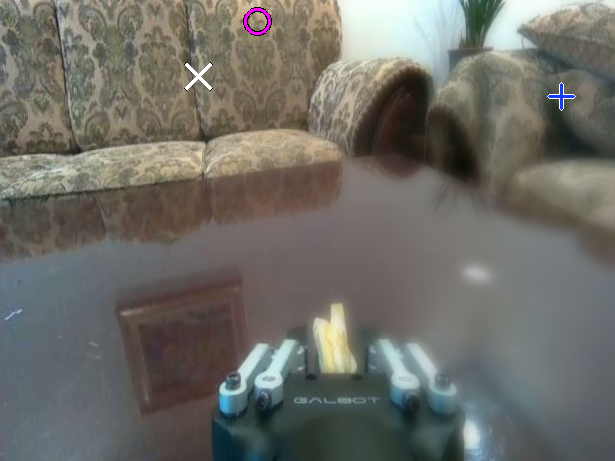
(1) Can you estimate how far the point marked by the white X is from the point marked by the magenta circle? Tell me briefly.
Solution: Estimated: 0.34 m.
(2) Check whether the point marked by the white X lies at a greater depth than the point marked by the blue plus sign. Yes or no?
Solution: Yes.
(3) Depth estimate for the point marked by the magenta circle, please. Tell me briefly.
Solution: Approximately 1.47 m.
